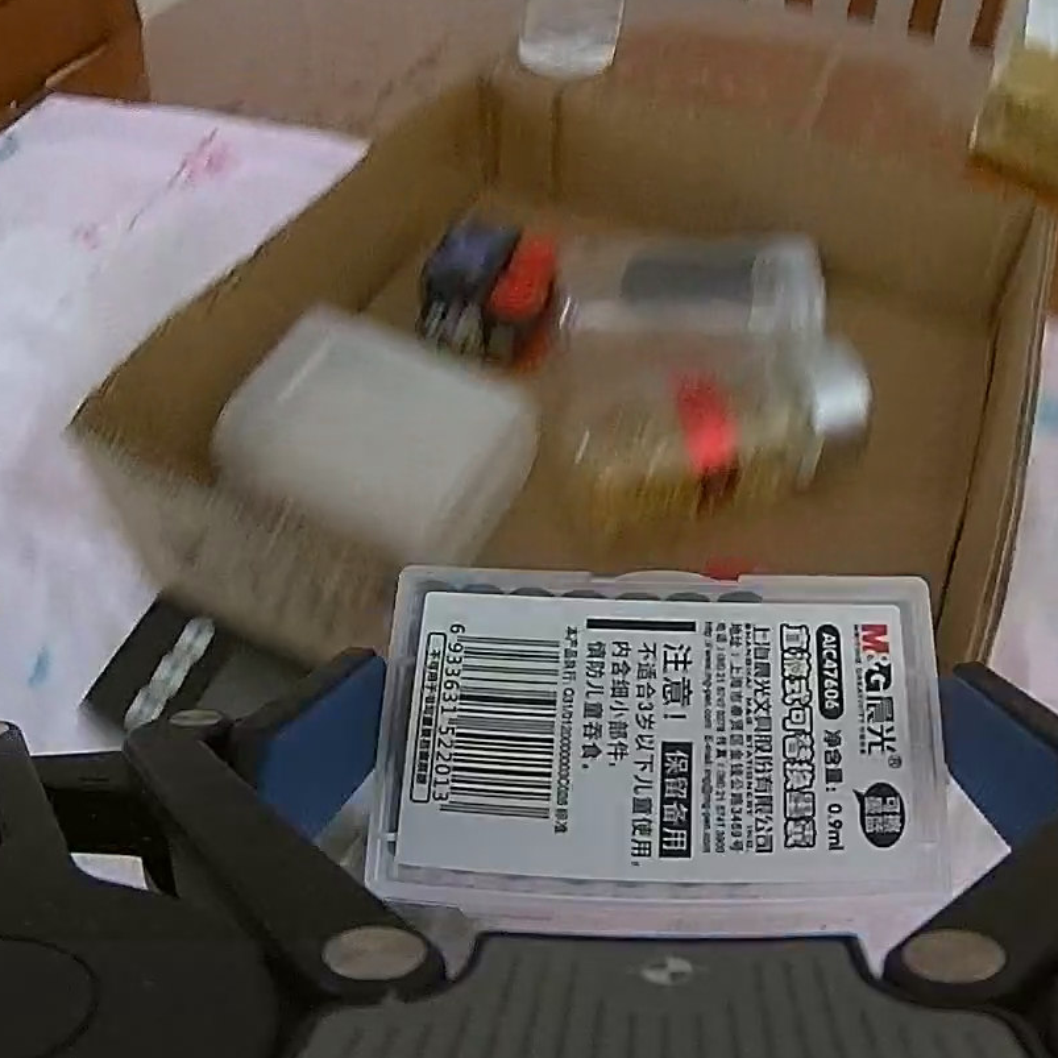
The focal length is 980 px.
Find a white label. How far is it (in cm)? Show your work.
Position in the image: (579, 737)
Edges: (409, 733), (916, 747)
Size in pixels = √((916 - 409)² + (747 - 733)²) = 507 px
Real size ≈ 6.8 cm
Distance = focal length × real size / size in pixels = 980 × 6.8 / 507 = 13.1 cm
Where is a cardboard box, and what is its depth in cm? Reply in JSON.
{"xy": [937, 266], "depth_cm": 39.3}
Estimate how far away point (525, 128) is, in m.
0.41
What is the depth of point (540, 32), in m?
0.54
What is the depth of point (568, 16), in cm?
52.8
